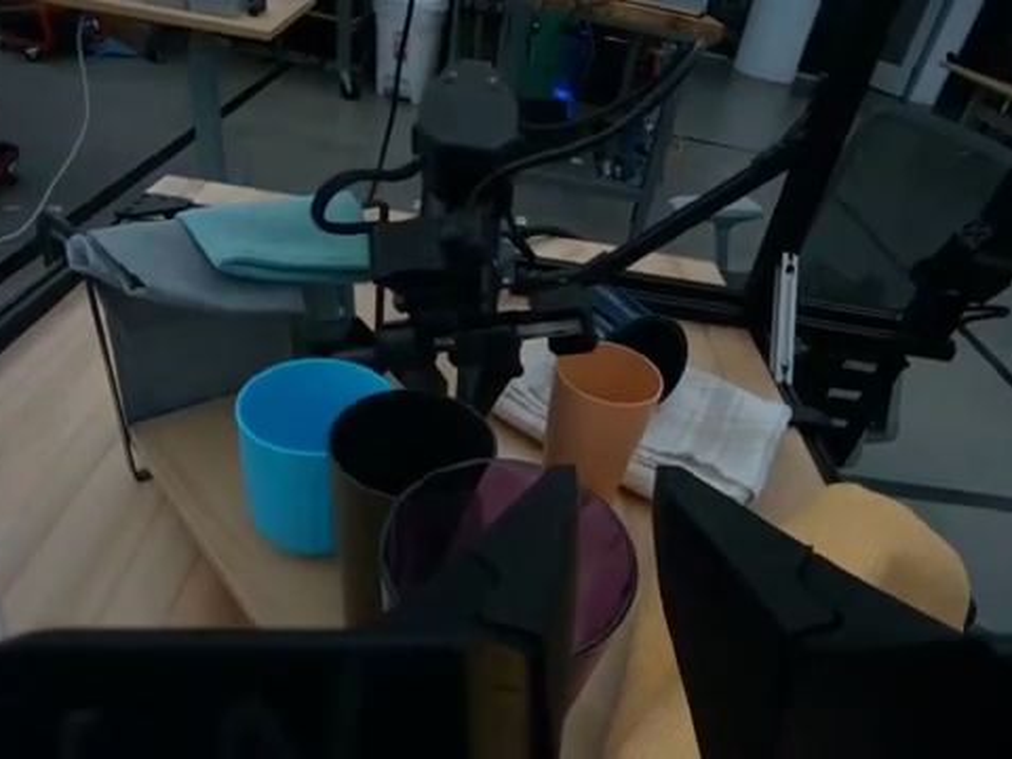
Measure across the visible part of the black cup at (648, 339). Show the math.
Real span: about 11.3 cm
Edges: (597, 286), (682, 374)
Span in pixels = sqrt((682 - 597)^2 + (374 - 286)^2) = 122 px
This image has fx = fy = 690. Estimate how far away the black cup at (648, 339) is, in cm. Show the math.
Depth = focal length * real span / span in pixels = 690 * 11.3 / 122 = 63.9 cm
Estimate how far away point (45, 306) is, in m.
0.616
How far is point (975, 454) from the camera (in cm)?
236.6
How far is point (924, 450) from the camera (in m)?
2.329
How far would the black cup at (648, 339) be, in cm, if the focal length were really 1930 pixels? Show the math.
Depth = focal length * real span / span in pixels = 1930 * 11.3 / 122 = 178.8 cm
